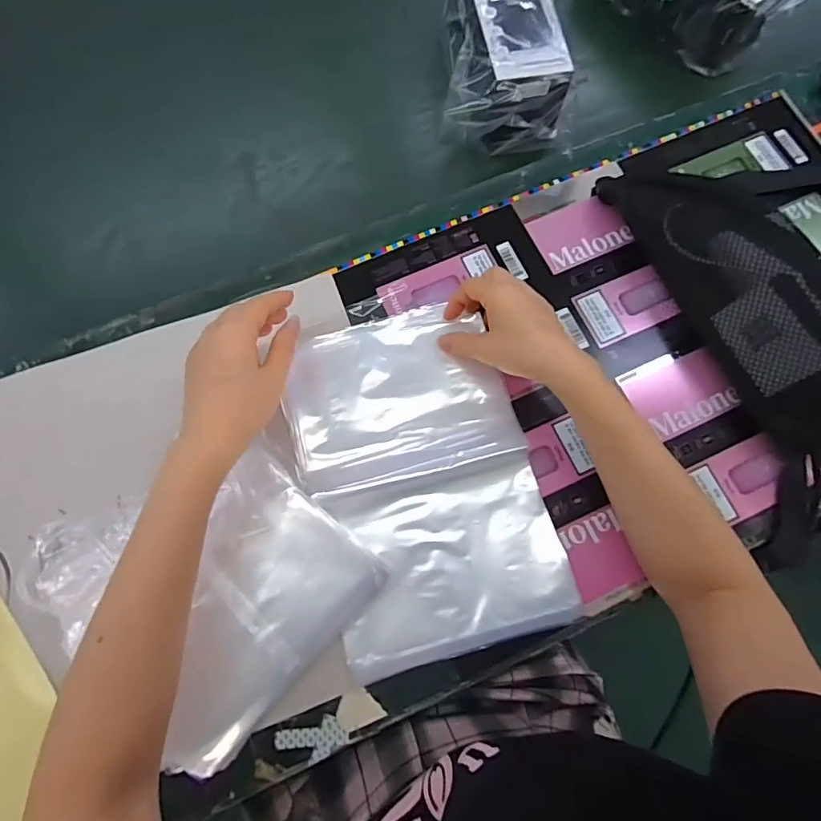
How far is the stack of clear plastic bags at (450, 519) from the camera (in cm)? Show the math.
Edge pixels: (361, 323), (463, 654)
True size ≈ 28.8 cm
Size in the image = √((463 - 361)² + (654 - 323)²) = 346 px
Focal length ≈ 500 px
Distance from the camera = focal length × true size / size in the image = 500 × 28.8 / 346 = 41.6 cm
